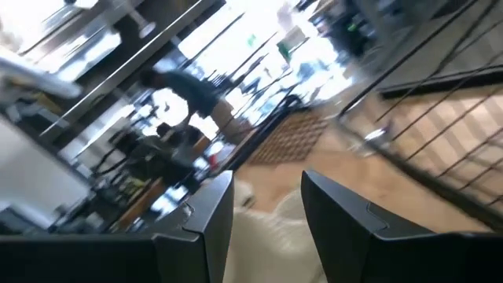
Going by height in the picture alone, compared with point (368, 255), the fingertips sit higher.
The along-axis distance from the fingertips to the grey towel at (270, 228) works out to 5.8 inches.
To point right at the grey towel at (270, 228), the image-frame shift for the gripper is down.
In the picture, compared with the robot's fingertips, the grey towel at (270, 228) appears lower.
